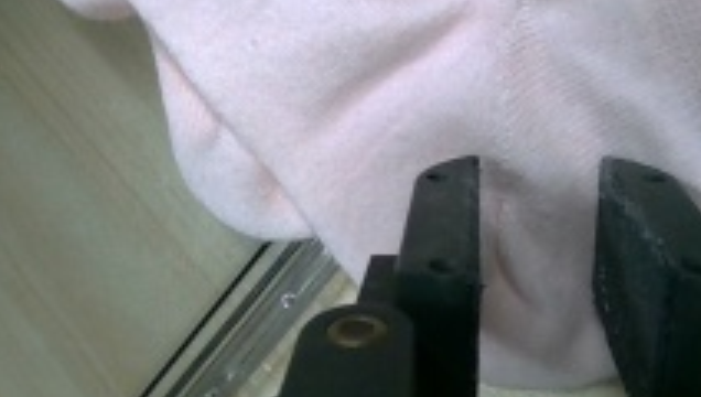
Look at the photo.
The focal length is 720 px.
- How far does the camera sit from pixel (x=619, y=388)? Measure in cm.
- 10.1 centimetres
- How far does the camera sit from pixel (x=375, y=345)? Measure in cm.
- 6.3 centimetres
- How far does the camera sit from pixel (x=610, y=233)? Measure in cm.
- 8.2 centimetres
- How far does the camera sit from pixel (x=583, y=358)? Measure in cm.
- 9.4 centimetres
